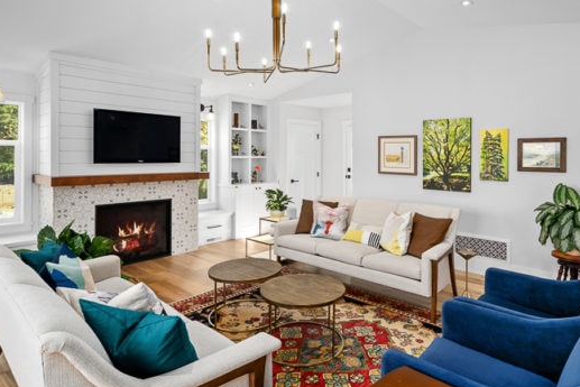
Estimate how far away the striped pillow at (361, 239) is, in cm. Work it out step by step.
Opposite edges: (345, 232), (379, 241)
Physical span ≈ 37.3 cm
Apparent span = √((379 − 345)² + (241 − 232)²) = 35 px
Focal length ≈ 380 px
Depth = focal length × physical span ÷ apparent span = 380 × 37.3 ÷ 35 = 405.0 cm
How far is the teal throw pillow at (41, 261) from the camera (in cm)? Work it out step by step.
Opposite edges: (18, 252), (53, 285)
Physical span ≈ 28.3 cm
Apparent span = √((53 − 18)² + (285 − 252)²) = 48 px
Depth = focal length × physical span ÷ apparent span = 380 × 28.3 ÷ 48 = 224.0 cm
